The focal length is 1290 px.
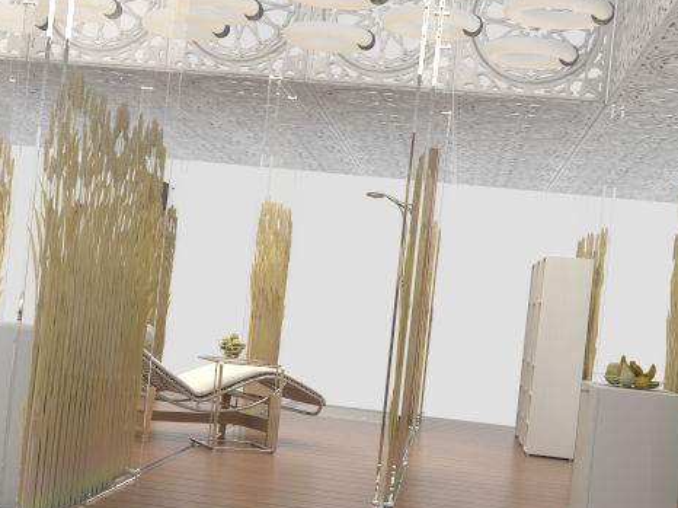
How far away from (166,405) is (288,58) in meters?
3.09

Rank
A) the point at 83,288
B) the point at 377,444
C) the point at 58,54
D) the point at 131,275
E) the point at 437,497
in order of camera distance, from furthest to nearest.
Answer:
the point at 377,444
the point at 437,497
the point at 131,275
the point at 83,288
the point at 58,54

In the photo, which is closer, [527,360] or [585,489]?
[585,489]

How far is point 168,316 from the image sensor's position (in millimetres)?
12252

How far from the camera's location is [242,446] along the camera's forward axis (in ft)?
26.6

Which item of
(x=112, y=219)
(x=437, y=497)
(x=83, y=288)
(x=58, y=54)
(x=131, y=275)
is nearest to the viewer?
(x=58, y=54)

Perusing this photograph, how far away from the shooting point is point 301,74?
10.9 m

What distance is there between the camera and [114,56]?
5.17 meters

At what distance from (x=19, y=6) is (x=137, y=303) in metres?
2.50

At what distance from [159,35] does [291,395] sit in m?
3.58

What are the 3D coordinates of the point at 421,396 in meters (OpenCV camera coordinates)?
(0.66, 1.15, 10.46)

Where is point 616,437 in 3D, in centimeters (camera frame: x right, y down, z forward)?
(111, 74, 528)

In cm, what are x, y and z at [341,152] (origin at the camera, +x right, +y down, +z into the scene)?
(2, -122, 1562)

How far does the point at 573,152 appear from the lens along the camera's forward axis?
13668 mm

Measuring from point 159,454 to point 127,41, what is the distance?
278 centimetres

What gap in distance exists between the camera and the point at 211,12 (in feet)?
32.3

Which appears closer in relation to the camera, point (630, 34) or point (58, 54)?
point (58, 54)

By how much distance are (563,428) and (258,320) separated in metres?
2.37

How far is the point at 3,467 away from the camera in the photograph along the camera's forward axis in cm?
453

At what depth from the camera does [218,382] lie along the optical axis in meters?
7.69

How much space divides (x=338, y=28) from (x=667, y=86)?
2.47 m

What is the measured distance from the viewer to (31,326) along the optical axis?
15.3 ft

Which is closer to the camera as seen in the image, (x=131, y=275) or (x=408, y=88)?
(x=131, y=275)
